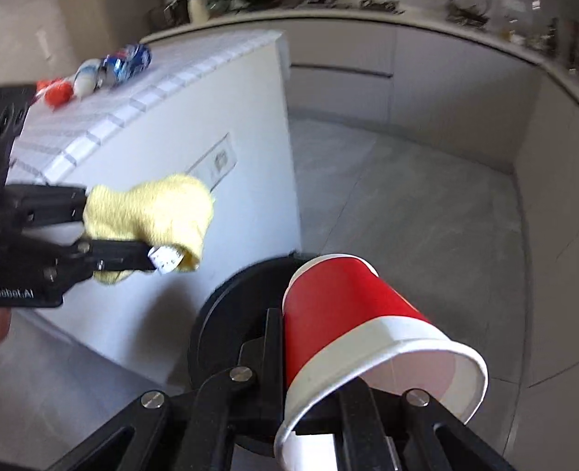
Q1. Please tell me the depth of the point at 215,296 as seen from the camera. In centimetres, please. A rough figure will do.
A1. It's 37 cm away.

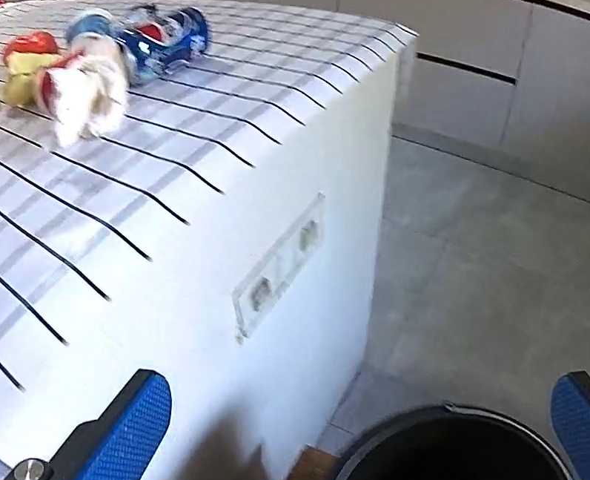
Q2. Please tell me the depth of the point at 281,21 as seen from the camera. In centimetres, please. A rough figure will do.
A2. It's 59 cm away.

